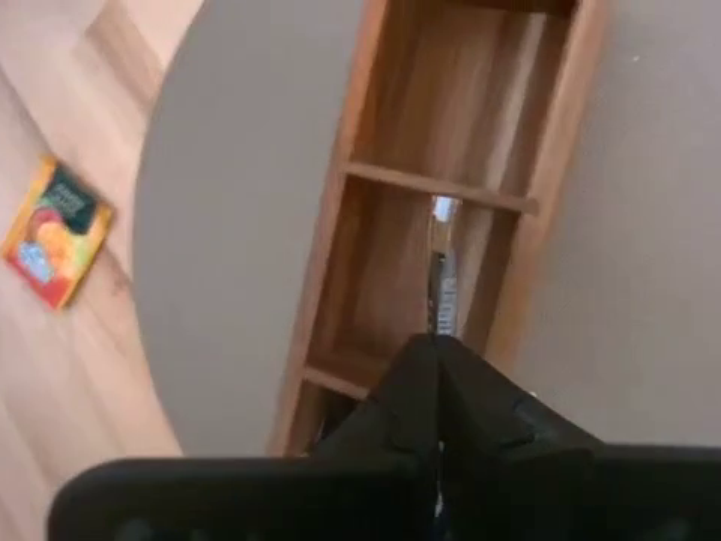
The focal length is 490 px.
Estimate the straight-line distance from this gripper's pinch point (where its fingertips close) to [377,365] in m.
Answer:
0.095

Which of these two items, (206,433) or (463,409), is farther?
(206,433)

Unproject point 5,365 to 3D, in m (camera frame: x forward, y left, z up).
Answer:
(0.326, 0.231, -0.062)

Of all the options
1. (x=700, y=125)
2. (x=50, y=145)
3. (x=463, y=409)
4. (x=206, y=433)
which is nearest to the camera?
(x=463, y=409)

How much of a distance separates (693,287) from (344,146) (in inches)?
5.45

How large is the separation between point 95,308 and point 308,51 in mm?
191

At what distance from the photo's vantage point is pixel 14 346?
0.322 m

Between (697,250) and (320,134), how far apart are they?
0.164 metres

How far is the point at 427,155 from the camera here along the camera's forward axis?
0.658 ft

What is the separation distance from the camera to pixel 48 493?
316mm

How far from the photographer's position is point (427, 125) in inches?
7.84

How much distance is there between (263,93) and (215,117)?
1.19 inches

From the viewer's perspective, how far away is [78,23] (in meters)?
0.287

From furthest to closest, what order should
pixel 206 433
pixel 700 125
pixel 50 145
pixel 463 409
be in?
1. pixel 50 145
2. pixel 206 433
3. pixel 700 125
4. pixel 463 409

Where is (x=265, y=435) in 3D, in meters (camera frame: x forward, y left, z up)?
(0.250, 0.048, -0.084)

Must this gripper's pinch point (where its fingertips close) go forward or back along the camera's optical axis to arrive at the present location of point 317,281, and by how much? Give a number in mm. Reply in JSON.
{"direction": "forward", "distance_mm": 71}

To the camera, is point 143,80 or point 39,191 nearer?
point 143,80

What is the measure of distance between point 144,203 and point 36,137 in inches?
3.76

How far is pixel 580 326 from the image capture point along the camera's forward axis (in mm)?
189

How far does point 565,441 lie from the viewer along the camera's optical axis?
6.0 cm

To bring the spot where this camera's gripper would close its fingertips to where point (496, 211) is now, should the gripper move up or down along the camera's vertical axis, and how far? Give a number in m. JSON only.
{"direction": "up", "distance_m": 0.043}

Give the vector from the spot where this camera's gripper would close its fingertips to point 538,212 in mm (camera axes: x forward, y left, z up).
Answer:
(40, -39, 37)

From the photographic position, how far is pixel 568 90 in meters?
0.143

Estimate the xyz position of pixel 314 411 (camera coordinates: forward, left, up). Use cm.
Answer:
(19.6, 1.8, -5.6)

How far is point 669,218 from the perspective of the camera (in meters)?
0.175

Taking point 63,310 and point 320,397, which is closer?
point 320,397

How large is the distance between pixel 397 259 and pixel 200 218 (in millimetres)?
114
